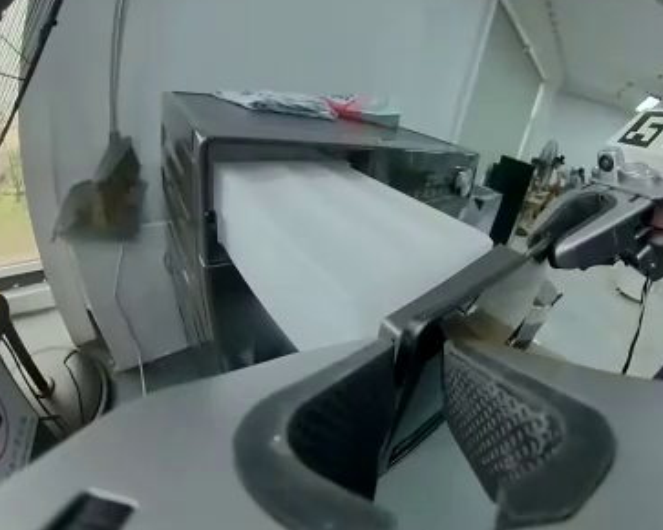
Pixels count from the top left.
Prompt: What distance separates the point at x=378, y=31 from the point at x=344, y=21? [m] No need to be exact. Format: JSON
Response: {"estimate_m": 0.23}

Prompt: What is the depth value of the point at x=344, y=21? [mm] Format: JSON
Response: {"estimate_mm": 910}

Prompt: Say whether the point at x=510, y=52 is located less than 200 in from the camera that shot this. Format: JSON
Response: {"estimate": true}

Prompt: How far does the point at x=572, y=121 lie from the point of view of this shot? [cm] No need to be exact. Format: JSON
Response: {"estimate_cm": 323}

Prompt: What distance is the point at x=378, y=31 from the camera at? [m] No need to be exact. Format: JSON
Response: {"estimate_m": 1.03}

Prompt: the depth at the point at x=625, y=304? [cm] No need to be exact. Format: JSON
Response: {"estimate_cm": 190}

